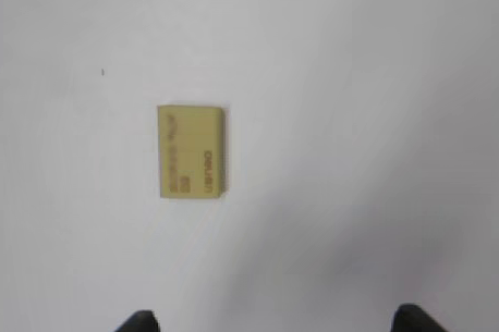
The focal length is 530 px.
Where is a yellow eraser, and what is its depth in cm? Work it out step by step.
Position in the image: (191, 131)
Opposite edges: (191, 107), (191, 197)
Apparent size = 197 - 107 = 90 px
True size ≈ 3.1 cm
Distance from the camera = focal length · true size / apparent size = 530 · 3.1 / 90 = 18.3 cm
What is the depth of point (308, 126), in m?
0.19
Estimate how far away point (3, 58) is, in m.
0.19
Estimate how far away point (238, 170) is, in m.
0.20
